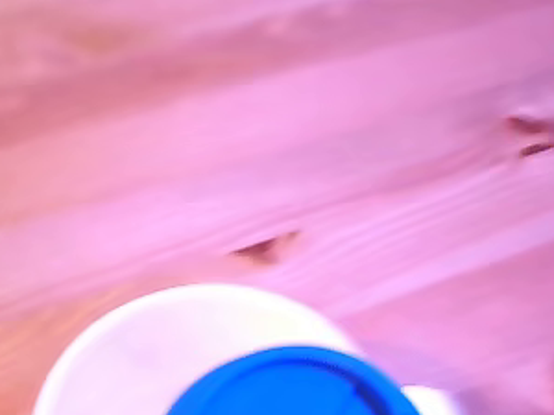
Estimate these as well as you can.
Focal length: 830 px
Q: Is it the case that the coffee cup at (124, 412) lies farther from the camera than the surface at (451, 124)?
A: no
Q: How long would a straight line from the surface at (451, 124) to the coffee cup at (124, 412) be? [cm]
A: 22.5 centimetres
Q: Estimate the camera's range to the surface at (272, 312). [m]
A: 0.218 metres
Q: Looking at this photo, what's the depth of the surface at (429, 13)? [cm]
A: 45.3 centimetres
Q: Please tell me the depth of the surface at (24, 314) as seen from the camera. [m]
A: 0.308 metres
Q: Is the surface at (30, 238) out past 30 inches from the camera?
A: no
